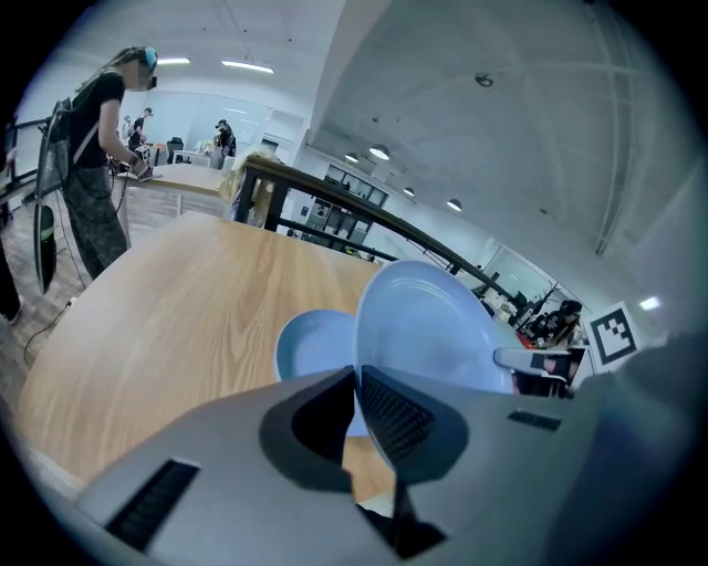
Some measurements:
Can you tell how far the spot at pixel <345, 272> is from the camera, in centimeters? Reply in plain English.
Answer: Close to 63.2 centimeters.
does the held plate @ <433, 326> exceed 40 centimeters in distance from the camera
Answer: no
How far from the camera would you say the spot at pixel <399, 140> is, in centimeters? Reply in plain English.
Answer: That's 383.4 centimeters.
Checking: how far is the spot at pixel <288, 254> from my camera right now, in centimeters? Reply in plain English.
Answer: Estimated at 54.5 centimeters.
Identify whichever of the spot at pixel <229, 191> and the spot at pixel <372, 253> lies farther from the camera. Reply in plain English.
Answer: The farther one is the spot at pixel <372, 253>.
Tell me which of the spot at pixel <291, 143> and the spot at pixel <397, 195> is more distant from the lens. Reply in plain English.
Answer: The spot at pixel <397, 195> lies farther out.
How far do you reckon the spot at pixel <372, 253> is from the held plate @ <433, 326>, in centimeters? Reply in plain English.
Answer: Roughly 83.4 centimeters.
